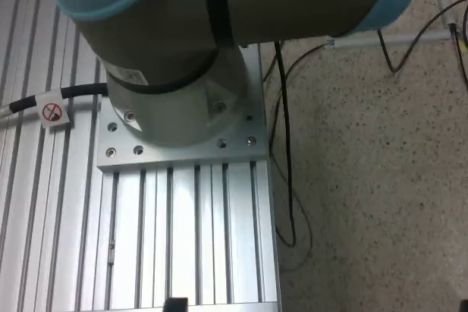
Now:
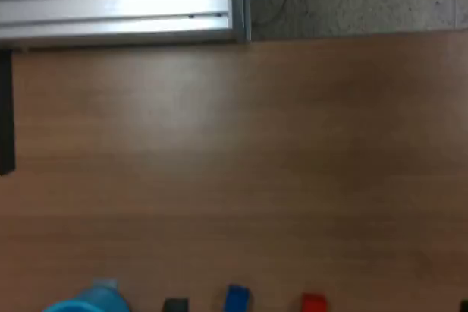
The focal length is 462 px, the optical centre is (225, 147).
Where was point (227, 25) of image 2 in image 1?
out of view
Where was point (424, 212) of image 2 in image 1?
out of view
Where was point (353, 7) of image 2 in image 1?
[384, 253]
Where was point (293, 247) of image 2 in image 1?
out of view
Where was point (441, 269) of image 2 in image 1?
out of view
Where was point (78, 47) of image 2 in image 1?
out of view
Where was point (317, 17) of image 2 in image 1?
[347, 262]
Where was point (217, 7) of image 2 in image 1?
out of view
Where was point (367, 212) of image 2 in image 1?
out of view
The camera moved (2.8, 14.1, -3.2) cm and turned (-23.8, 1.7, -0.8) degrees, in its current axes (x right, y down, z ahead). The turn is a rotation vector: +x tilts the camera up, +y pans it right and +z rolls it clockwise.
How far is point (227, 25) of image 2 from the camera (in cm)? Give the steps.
In image 1: out of view, so can't triangulate
Depth ≈ 49.3 cm
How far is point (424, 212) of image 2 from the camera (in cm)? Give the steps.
In image 1: out of view, so can't triangulate
Depth ≈ 53.6 cm
